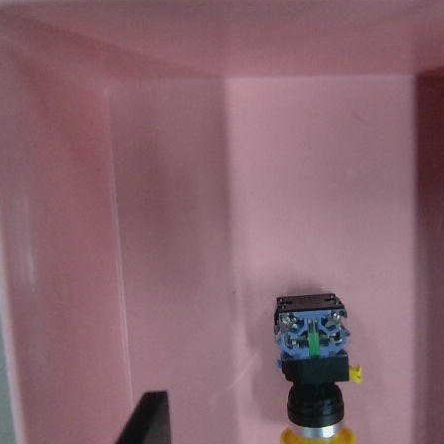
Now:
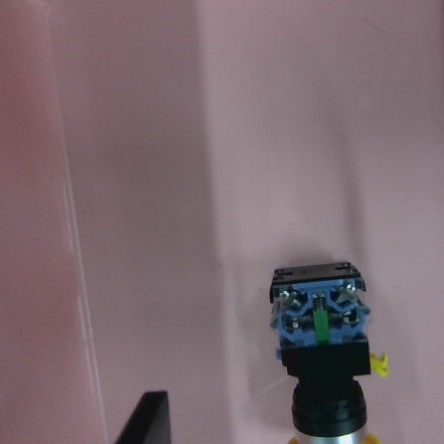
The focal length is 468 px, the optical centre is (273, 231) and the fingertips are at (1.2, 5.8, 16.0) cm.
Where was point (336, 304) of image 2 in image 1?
[325, 328]
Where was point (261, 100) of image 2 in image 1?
[271, 168]
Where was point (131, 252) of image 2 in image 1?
[164, 279]
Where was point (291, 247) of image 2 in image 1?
[290, 279]
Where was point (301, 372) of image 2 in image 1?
[296, 378]
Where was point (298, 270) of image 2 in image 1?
[296, 299]
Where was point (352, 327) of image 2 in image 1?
[337, 345]
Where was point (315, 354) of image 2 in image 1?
[308, 365]
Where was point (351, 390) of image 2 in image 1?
[334, 392]
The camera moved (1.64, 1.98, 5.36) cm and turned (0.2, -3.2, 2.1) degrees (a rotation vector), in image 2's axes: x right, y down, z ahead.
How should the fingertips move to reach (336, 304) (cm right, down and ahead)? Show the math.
In image 1: (325, 328)
Lens distortion: small
Without the rotation = (325, 328) rotated by (-0.2, 3.2, -2.1) degrees = (355, 328)
Disparity in y = 328 - 304 = 24 px
Pixels from centre = 328 - 231 = 97 px
Depth = (focal length * move down - pixels from centre * move ahead) / disparity = (468 * 1.98 - 97 * 5.36) / 24 = (926.64 - 519.92) / 24 = 406.72 / 24 = 16.9 cm
Right of the camera = (x - centre x) * depth / focal length = (336 - 273) * 16.9 / 468 = 2.3 cm
Down from the camera = (y - centre y) * depth / focal length = (304 - 231) * 16.9 / 468 = 2.6 cm
From the fingertips = (right, down, depth) - fingertips = (2.3, 2.6, 16.9) - (1.2, 5.8, 16.0) = (1.1, -3.2, 0.9) cm
Would closing now pinch that exact spot? no
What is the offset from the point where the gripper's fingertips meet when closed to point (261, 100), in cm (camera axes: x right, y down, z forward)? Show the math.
In image 1: (271, 168)
Lens distortion: small
Without the rotation = (271, 168) rotated by (-0.2, 3.2, -2.1) degrees = (295, 169)
Disparity in y = 169 - 100 = 69 px
Pixels from centre = 169 - 231 = -62 px
Depth = (focal length * move down - pixels from centre * move ahead) / disparity = (468 * 1.98 - (-62) * 5.36) / 69 = (926.64 - (-332.32)) / 69 = 1258.96 / 69 = 18.2 cm
Right of the camera = (x - centre x) * depth / focal length = (261 - 273) * 18.2 / 468 = -0.5 cm
Down from the camera = (y - centre y) * depth / focal length = (100 - 231) * 18.2 / 468 = -5.1 cm
From the fingertips = (right, down, depth) - fingertips = (-0.5, -5.1, 18.2) - (1.2, 5.8, 16.0) = (-1.7, -10.9, 2.2) cm
Would closing now pinch that exact spot? no
